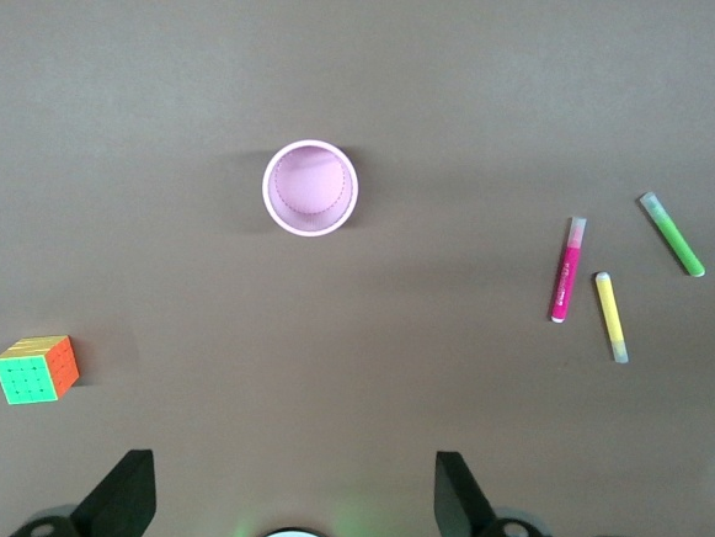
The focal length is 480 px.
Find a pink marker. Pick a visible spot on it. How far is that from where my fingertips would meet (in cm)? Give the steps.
Where the fingertips would meet: pixel (294, 481), depth ≈ 16.4 cm
Pink marker: pixel (567, 267), depth ≈ 57.7 cm
Ahead = object depth - fingertip depth = 57.7 - 16.4 = 41.3 cm
Right of the fingertips ≈ 30.6 cm
Down from the fingertips ≈ -10.2 cm
Total distance = √(ahead² + right² + down²) = √(41.3² + 30.6² + (-10.2)²) = 52.4 cm
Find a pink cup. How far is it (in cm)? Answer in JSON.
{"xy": [310, 189], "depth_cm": 54.0}
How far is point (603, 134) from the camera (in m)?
0.54
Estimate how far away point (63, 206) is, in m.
0.54
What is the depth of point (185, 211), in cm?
54.8
